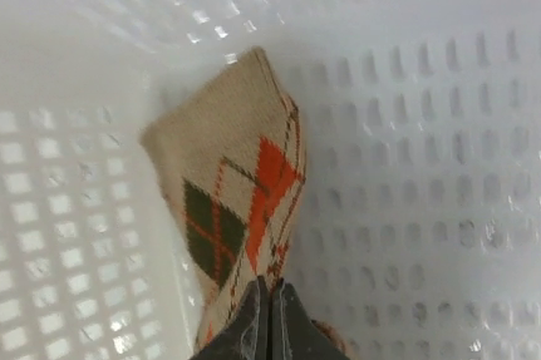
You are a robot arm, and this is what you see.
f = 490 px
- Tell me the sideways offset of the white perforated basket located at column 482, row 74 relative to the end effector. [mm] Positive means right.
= +74
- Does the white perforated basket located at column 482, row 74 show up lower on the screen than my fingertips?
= no
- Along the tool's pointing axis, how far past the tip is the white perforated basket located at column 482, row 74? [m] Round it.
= 0.07
